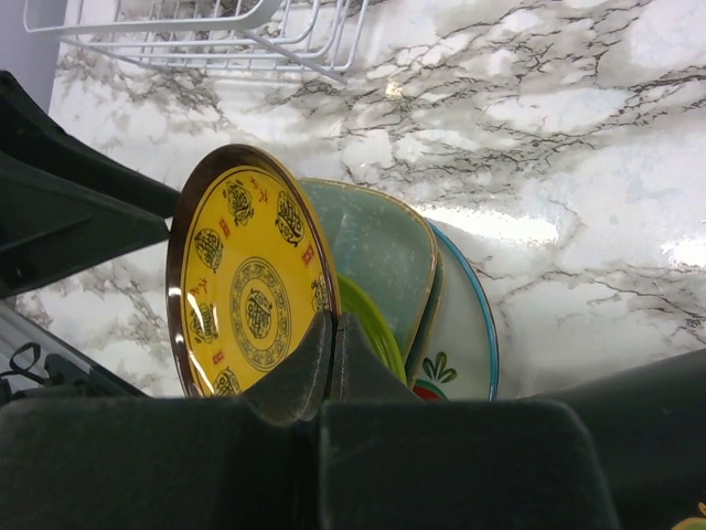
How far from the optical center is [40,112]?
243mm

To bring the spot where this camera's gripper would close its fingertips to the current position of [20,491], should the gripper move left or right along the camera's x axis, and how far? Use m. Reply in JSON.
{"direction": "left", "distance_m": 0.017}

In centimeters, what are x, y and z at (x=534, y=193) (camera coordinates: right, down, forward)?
(10.4, -4.3, 25.1)

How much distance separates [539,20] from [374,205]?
0.15 metres

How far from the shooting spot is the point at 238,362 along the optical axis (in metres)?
0.22

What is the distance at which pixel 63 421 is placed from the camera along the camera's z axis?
0.109 ft

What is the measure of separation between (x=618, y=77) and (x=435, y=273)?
14.8cm

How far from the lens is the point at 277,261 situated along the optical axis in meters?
0.19

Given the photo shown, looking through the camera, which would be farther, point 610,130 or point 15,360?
point 15,360

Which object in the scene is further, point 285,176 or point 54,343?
point 54,343

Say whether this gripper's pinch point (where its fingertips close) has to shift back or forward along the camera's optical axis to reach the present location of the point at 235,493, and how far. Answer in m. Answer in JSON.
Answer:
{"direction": "back", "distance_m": 0.113}

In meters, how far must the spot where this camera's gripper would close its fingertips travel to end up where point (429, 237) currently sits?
0.09

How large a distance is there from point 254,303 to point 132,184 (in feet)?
0.38

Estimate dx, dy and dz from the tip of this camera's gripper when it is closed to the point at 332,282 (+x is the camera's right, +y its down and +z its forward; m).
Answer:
(-0.002, -0.015, -0.004)

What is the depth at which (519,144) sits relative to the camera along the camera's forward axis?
25.8 cm

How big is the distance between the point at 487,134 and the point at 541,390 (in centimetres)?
15.6

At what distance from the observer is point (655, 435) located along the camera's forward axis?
0.462ft

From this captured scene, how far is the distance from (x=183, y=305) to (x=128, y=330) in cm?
26.5

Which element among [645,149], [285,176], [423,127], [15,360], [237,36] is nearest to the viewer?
[285,176]

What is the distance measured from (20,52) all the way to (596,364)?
76.9 cm

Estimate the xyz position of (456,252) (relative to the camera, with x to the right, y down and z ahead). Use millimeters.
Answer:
(55, -8, 239)

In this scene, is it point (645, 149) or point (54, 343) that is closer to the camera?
point (645, 149)

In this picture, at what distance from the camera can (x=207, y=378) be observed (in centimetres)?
23.3

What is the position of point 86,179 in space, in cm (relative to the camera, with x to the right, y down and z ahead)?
(-15.5, -5.1, 24.7)

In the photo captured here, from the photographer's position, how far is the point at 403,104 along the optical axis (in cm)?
30.1

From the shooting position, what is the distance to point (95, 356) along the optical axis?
19.27 inches

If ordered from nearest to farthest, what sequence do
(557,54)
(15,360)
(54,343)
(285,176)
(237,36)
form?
(285,176)
(557,54)
(237,36)
(54,343)
(15,360)
